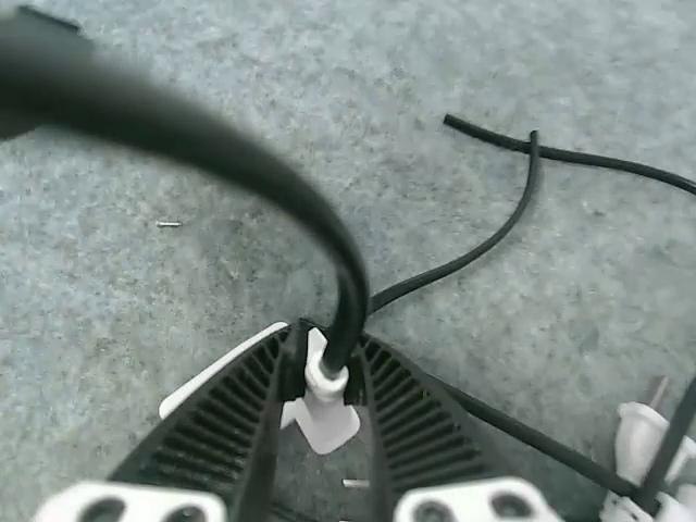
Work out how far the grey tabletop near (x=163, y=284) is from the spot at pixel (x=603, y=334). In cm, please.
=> 16.7cm
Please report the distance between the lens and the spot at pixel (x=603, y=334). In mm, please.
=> 184mm
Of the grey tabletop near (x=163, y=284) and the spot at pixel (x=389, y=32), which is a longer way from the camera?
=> the spot at pixel (x=389, y=32)
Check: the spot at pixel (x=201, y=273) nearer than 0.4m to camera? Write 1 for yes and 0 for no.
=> 1
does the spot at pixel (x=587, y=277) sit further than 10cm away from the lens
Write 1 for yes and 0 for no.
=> 1
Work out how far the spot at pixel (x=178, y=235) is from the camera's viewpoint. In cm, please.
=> 19.6cm
